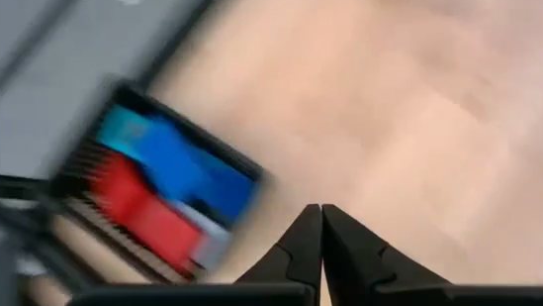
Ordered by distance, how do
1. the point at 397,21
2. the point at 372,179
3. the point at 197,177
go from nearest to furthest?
the point at 197,177
the point at 372,179
the point at 397,21

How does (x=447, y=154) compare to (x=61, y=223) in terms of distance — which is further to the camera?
(x=61, y=223)

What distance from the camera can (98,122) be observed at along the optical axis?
0.26 meters

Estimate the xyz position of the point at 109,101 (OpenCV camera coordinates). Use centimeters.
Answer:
(-12.8, -4.1, 26.0)

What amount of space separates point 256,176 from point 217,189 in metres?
0.03

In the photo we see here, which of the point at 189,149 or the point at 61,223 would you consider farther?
the point at 61,223

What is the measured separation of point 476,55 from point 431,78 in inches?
1.71

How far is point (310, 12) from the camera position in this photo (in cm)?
30.0

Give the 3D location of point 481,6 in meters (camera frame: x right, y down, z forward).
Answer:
(0.187, -0.130, 0.275)

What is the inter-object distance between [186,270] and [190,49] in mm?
199

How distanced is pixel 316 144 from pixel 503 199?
0.16 metres

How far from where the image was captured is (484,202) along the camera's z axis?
247mm

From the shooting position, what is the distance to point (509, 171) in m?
0.25

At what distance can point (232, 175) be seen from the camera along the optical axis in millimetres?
252

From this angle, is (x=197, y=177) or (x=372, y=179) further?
(x=372, y=179)

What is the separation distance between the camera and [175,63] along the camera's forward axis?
30.4 centimetres

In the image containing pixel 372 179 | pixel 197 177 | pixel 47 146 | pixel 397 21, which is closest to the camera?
pixel 197 177

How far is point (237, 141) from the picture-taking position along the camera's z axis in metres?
0.29

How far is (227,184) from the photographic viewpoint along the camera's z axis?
248mm

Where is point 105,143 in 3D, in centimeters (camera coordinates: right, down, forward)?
(-13.5, -0.8, 26.8)

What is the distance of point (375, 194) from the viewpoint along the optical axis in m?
0.26

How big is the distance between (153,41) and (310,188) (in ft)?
0.72

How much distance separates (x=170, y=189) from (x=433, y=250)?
21.2cm
